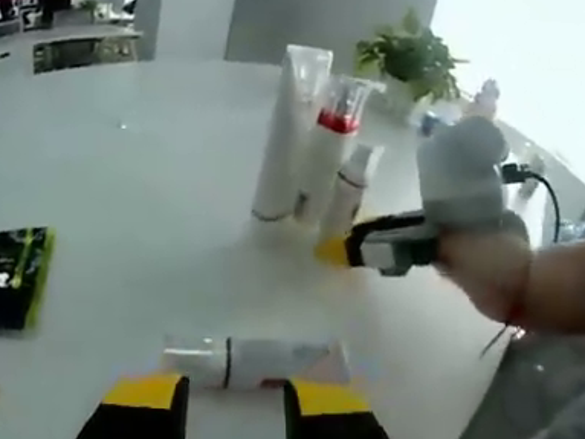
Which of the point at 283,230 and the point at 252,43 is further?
the point at 252,43

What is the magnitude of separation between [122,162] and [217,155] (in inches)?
5.33

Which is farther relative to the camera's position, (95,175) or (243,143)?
(243,143)

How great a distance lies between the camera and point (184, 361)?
0.175m

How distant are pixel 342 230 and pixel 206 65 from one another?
36.14 inches

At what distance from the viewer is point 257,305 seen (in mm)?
255

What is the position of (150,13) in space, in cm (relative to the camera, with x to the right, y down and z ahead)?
(-107.7, -171.6, 205.8)

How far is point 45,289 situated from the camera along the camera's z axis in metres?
0.197

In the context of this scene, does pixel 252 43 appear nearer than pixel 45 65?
No

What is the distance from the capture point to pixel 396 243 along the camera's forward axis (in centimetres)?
24.7

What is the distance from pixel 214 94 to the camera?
0.700m

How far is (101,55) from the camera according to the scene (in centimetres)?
225.7

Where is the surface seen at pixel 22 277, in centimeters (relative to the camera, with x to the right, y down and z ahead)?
(-22.0, 4.8, 19.4)

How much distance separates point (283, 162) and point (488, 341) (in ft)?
0.941

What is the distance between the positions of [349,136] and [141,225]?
0.710ft

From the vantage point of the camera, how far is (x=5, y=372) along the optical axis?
0.439 ft

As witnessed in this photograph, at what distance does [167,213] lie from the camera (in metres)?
0.316
